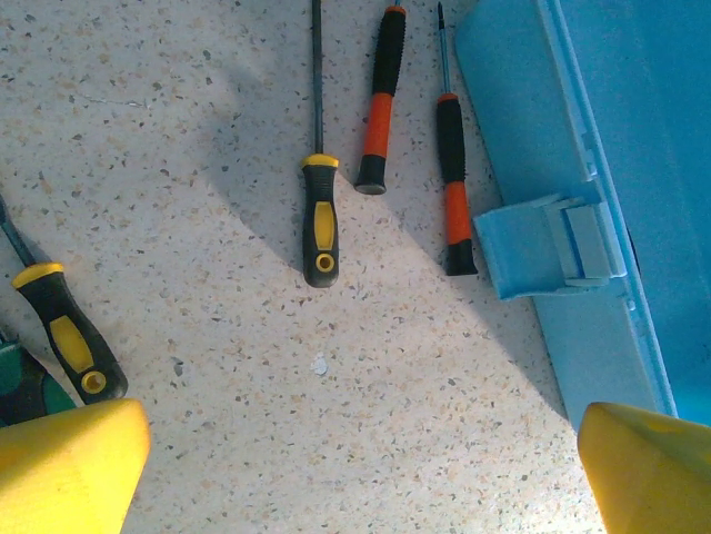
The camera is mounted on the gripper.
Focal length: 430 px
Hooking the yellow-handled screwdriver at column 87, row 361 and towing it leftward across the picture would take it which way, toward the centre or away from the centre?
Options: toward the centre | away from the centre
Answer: away from the centre
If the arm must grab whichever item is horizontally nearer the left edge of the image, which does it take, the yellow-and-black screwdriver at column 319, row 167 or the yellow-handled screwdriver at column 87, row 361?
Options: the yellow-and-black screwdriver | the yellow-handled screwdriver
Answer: the yellow-handled screwdriver
